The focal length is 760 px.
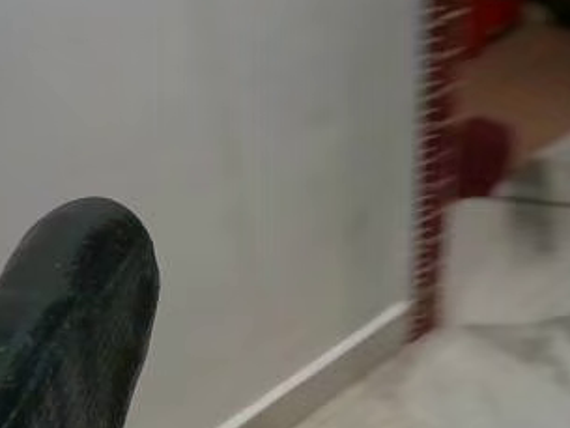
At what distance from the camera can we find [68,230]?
0.302 feet

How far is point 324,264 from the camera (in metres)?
0.98

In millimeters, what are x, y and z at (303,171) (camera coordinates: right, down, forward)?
(22, -51, 900)

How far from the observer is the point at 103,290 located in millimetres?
83

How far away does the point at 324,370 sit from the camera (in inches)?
41.35

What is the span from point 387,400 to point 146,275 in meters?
1.03

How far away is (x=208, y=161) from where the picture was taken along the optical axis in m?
0.81

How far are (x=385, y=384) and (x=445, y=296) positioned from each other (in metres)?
0.21

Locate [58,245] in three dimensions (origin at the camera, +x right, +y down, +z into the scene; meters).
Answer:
(-0.025, 0.004, 0.088)

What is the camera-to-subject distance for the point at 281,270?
933 mm

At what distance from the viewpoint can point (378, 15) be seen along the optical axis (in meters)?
0.89

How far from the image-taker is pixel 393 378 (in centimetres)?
112.0

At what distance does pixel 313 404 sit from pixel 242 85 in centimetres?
47.8

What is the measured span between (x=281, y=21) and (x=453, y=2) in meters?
0.24

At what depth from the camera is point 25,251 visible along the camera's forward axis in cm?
8.9

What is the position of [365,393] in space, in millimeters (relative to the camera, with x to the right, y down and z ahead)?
(115, 258, 1100)
